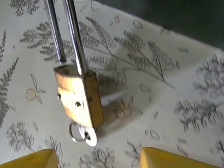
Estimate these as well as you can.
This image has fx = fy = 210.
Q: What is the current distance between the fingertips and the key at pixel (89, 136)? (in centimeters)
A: Close to 2.4 cm.
